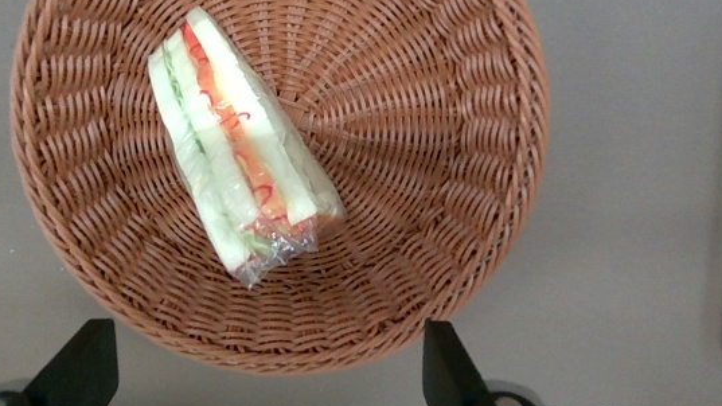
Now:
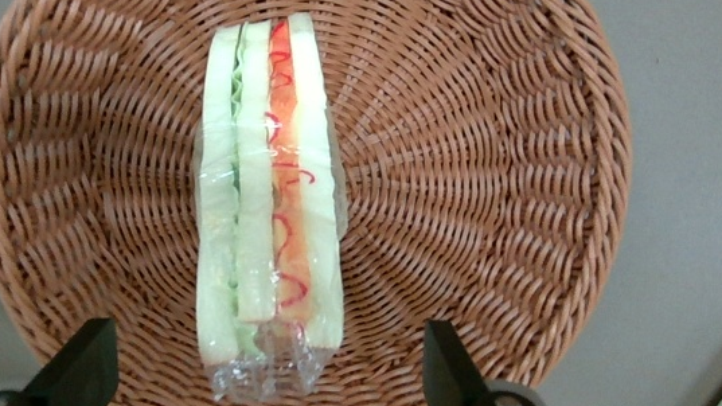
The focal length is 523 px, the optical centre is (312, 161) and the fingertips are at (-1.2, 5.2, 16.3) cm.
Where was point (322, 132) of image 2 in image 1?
[241, 81]
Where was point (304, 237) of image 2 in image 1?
[255, 155]
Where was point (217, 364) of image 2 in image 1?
[239, 267]
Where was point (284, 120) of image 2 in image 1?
[212, 88]
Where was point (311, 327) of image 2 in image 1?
[289, 210]
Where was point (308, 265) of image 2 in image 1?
[267, 171]
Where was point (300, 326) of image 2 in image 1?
[280, 213]
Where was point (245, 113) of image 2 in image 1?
[187, 100]
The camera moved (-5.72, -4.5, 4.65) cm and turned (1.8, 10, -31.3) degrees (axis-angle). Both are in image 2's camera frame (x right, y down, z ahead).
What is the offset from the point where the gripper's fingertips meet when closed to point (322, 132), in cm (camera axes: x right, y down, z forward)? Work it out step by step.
In image 1: (241, 81)
Lens distortion: small
Without the rotation = (241, 81) rotated by (-1.8, -10, 31.3) degrees = (200, 44)
Parallax in x = 200 - 322 = -122 px
Pixels from centre = 200 - 312 = -112 px
Depth = (focal length * move right - pixels from centre * move ahead) / parallax = (523 * (-5.72) - (-112) * 4.65) / (-122) = (-2991.56 - (-520.8)) / (-122) = -2470.76 / (-122) = 20.3 cm
Right of the camera = (x - centre x) * depth / focal length = (322 - 312) * 20.3 / 523 = 0.4 cm
Down from the camera = (y - centre y) * depth / focal length = (132 - 161) * 20.3 / 523 = -1.1 cm
Offset = (right, down, depth) - fingertips = (0.4, -1.1, 20.3) - (-1.2, 5.2, 16.3) = (1.6, -6.3, 4.0) cm
Between the fingers? no
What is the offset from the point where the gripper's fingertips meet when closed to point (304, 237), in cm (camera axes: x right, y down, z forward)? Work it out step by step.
In image 1: (255, 155)
Lens distortion: small
Without the rotation = (255, 155) rotated by (-1.8, -10, 31.3) degrees = (172, 116)
Parallax in x = 172 - 304 = -132 px
Pixels from centre = 172 - 312 = -140 px
Depth = (focal length * move right - pixels from centre * move ahead) / parallax = (523 * (-5.72) - (-140) * 4.65) / (-132) = (-2991.56 - (-651)) / (-132) = -2340.56 / (-132) = 17.7 cm
Right of the camera = (x - centre x) * depth / focal length = (304 - 312) * 17.7 / 523 = -0.3 cm
Down from the camera = (y - centre y) * depth / focal length = (237 - 161) * 17.7 / 523 = 2.6 cm
Offset = (right, down, depth) - fingertips = (-0.3, 2.6, 17.7) - (-1.2, 5.2, 16.3) = (0.9, -2.6, 1.4) cm
Between the fingers? no
